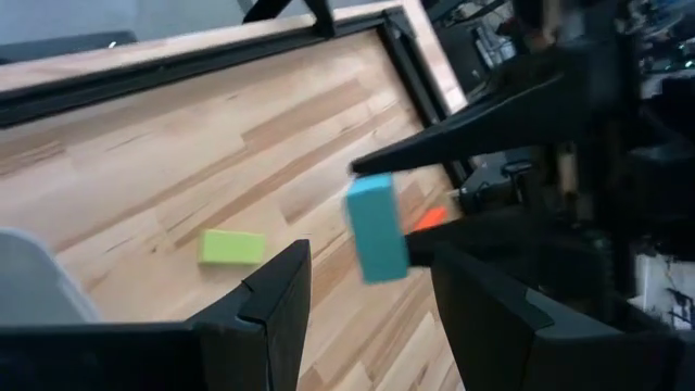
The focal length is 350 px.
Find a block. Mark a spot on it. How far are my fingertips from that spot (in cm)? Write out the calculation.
Where the fingertips would meet: pixel (382, 260), depth ≈ 11.0 cm
Block: pixel (378, 227), depth ≈ 10.8 cm
Forward = object depth − fingertip depth = 10.8 − 11.0 = -0.2 cm
Right of the fingertips ≈ -0.1 cm
Down from the fingertips ≈ -1.0 cm
Total distance = √(forward² + right² + down²) = √((-0.2)² + (-0.1)² + (-1.0)²) = 1.0 cm
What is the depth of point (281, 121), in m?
0.423
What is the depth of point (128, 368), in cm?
3.6
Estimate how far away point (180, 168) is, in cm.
33.4
